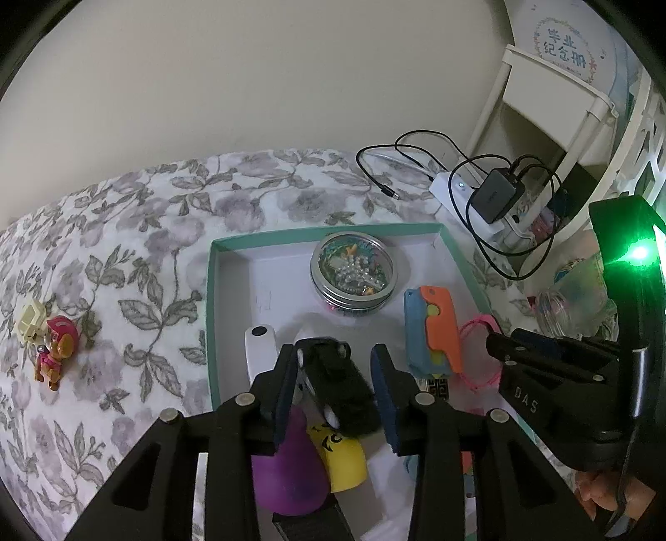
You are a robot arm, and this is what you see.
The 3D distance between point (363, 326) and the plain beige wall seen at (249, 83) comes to 35.8 centimeters.
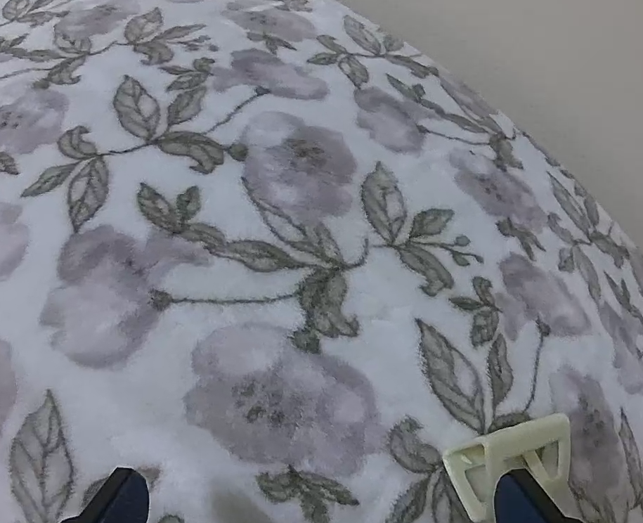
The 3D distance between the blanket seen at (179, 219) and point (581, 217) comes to 28.2 centimeters.
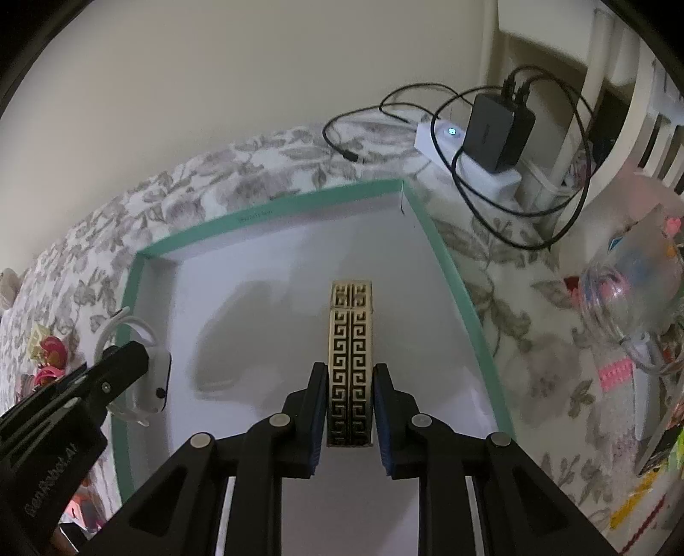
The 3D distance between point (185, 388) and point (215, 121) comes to 35.9 centimeters.
